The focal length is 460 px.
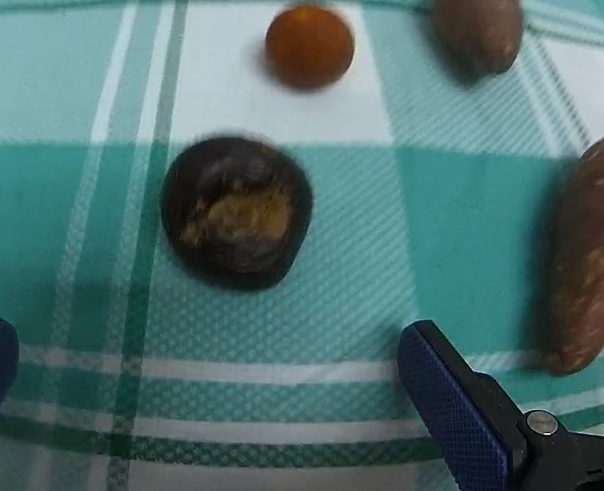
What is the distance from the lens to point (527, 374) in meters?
0.128

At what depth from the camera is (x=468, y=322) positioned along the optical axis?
13.3 centimetres

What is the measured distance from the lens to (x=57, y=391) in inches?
4.31

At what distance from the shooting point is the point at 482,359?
12.9 cm

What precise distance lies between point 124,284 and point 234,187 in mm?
43

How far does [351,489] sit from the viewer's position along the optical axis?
11.0 cm

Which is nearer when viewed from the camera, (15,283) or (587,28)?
(15,283)

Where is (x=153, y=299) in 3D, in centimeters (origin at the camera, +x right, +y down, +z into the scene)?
(-4.1, 1.6, 12.4)

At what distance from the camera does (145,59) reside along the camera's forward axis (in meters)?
0.159

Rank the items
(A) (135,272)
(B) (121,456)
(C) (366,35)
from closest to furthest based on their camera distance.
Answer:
1. (B) (121,456)
2. (A) (135,272)
3. (C) (366,35)

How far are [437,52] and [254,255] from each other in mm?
123

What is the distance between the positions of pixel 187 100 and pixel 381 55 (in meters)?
0.079

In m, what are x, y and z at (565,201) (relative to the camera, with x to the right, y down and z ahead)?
(0.089, -0.011, 0.136)

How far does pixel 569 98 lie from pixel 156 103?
17.8 cm

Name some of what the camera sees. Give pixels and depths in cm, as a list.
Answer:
- dark wrinkled fruit (236, 211): 11.4 cm
- green checked tablecloth (136, 83): 15.4 cm

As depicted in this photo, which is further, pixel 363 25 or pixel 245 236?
pixel 363 25

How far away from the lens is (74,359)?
0.114 meters

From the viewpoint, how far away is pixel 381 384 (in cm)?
12.3
